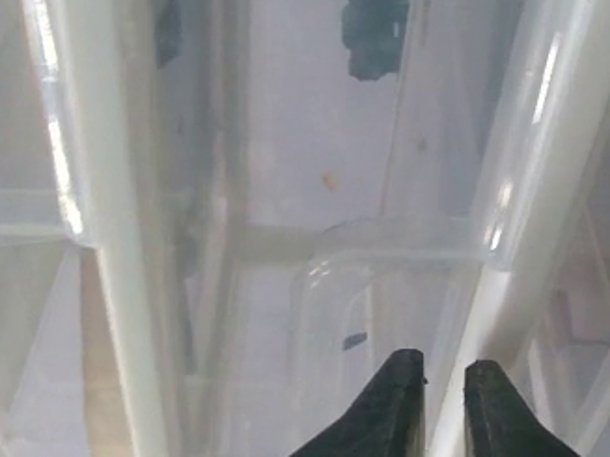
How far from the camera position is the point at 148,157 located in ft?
0.39

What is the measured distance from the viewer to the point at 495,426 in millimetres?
101

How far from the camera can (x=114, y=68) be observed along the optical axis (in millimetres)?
109

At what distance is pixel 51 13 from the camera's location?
0.10m

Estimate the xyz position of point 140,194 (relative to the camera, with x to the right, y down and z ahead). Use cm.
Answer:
(-2.2, -0.4, 12.1)

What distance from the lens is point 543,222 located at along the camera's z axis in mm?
118

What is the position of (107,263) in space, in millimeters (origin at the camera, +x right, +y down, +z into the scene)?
(-28, 5, 125)

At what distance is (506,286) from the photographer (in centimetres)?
12.6

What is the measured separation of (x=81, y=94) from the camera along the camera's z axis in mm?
110

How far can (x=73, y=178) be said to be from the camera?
0.12m

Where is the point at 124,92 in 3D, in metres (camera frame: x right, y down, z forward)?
(-0.022, -0.017, 0.111)

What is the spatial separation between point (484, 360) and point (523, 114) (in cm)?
4.5

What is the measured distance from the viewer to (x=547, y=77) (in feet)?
0.35
